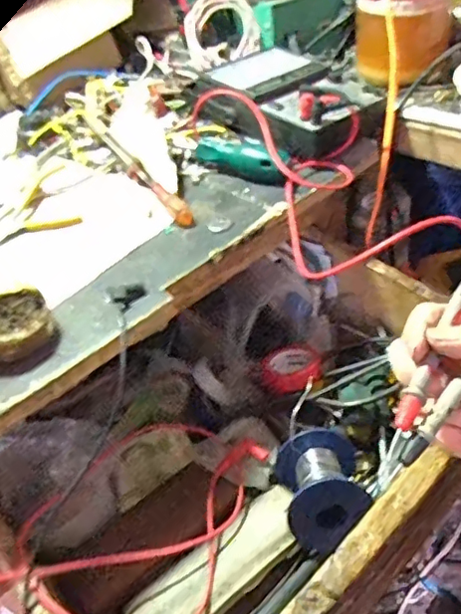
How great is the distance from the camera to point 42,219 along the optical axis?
1.647ft

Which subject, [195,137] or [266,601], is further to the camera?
[195,137]

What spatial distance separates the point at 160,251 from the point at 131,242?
34 mm

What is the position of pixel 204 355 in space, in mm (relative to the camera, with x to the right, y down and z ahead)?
(-25, 47, 552)

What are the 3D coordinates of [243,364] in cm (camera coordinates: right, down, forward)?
(1.3, 5.6, 55.1)

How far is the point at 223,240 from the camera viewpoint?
1.481 feet

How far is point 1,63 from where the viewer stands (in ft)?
2.01

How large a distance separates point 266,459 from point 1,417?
22.0cm

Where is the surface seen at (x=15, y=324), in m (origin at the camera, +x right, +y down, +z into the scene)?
(-0.150, 0.012, 0.399)

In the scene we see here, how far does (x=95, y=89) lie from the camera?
2.016 ft

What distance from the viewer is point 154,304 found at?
40.5 centimetres

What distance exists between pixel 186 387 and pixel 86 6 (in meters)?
0.45

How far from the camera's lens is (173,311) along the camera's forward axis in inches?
16.31

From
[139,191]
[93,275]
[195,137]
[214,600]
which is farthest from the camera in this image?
[195,137]

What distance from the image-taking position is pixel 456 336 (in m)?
0.32

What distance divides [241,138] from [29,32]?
277 millimetres

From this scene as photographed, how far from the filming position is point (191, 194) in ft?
1.68

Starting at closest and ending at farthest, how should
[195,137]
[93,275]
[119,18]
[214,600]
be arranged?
[214,600] → [93,275] → [195,137] → [119,18]

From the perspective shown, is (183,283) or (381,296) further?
(381,296)

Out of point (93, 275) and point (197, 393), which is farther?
point (197, 393)

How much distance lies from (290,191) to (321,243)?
0.11 metres

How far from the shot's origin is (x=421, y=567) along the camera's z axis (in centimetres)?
96.6

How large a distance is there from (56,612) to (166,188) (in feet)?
1.08
